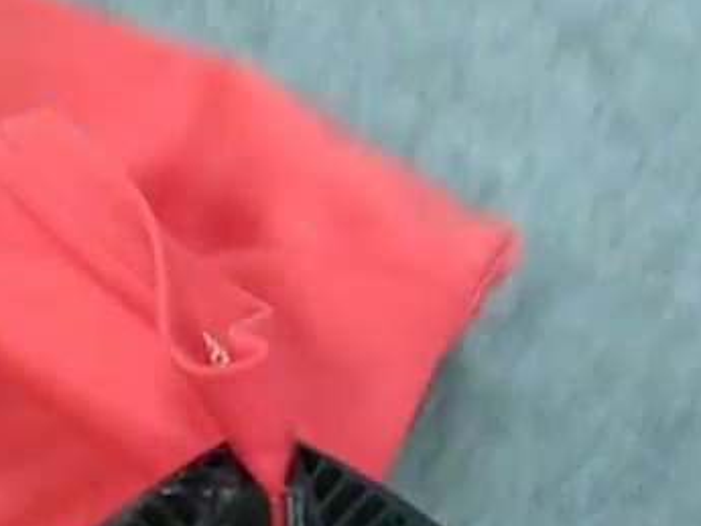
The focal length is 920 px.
Query: depth of pixel x=693, y=198 relative to pixel x=226, y=250, how much more
Answer in a sentence.
Result: Pixel x=693, y=198 is more remote from the camera than pixel x=226, y=250 by 0.076 m.
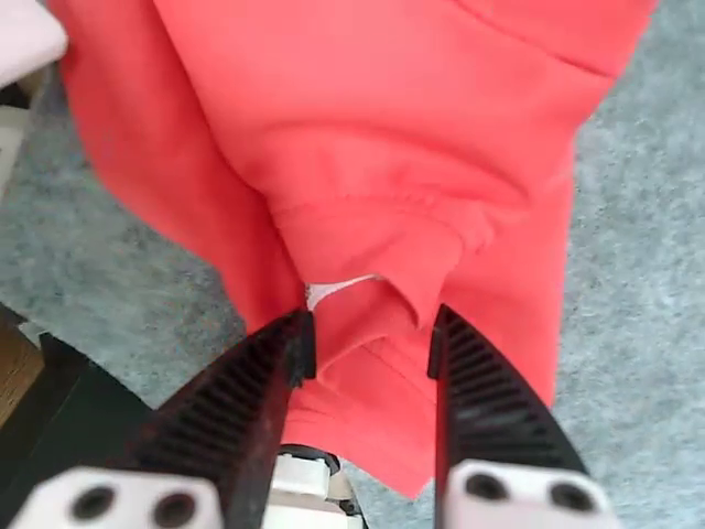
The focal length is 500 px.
Query: depth of pixel x=325, y=354 relative to pixel x=468, y=385, how much more
Answer in a sentence.
Result: Pixel x=325, y=354 is more remote from the camera than pixel x=468, y=385 by 0.035 m.
